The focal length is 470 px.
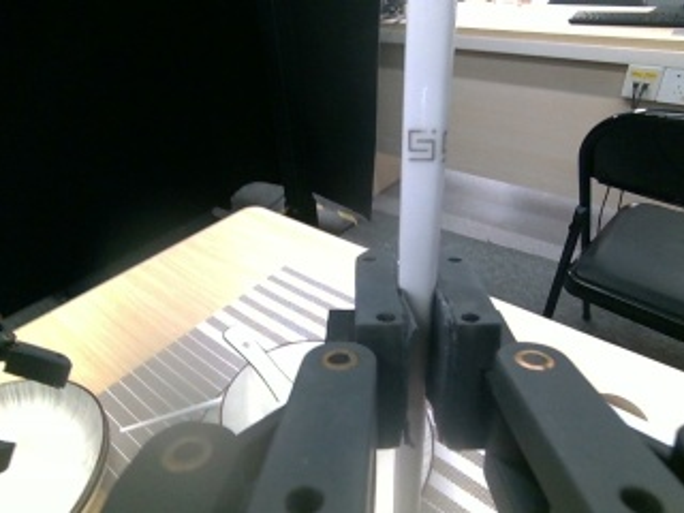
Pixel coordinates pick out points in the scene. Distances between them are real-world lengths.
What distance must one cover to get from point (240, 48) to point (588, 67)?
1087mm

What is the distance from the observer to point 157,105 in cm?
142.1

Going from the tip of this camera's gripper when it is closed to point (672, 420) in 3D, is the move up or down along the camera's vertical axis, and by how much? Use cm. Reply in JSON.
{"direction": "down", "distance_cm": 12.8}

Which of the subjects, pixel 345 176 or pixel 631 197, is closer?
pixel 631 197

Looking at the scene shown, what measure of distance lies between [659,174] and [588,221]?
226mm

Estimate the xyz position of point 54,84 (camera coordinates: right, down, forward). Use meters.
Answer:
(-0.717, -0.431, 1.192)

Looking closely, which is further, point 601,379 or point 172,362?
point 172,362

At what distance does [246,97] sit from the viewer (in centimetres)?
166.0

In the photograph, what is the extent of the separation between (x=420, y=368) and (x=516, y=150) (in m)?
1.59

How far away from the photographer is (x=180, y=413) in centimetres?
41.4

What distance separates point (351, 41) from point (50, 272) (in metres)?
1.09

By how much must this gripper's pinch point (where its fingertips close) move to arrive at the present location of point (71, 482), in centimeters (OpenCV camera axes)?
(-21.7, 16.3, 24.5)

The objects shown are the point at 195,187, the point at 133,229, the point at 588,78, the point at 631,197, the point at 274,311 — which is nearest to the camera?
the point at 274,311

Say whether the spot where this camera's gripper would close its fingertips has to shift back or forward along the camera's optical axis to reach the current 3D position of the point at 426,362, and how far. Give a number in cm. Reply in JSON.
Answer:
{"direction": "back", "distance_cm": 2.4}

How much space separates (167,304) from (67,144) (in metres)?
0.96

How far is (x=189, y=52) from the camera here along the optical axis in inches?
56.42

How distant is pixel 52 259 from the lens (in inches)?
53.31

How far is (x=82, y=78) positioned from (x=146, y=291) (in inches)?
37.17

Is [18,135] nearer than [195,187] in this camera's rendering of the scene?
Yes

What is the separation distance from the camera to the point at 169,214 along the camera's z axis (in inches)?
63.50

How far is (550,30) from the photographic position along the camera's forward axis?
4.218 feet

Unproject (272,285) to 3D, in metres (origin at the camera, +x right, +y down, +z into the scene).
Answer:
(-0.081, 0.034, 0.557)

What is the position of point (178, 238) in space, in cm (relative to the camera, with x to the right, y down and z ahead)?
(-57.9, -6.5, 168.4)

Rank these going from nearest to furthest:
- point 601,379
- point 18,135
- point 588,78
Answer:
1. point 601,379
2. point 18,135
3. point 588,78

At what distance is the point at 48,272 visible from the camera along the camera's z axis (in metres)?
1.36

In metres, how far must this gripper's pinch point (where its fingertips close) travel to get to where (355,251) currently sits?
0.49

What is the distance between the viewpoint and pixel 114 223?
1.46 metres
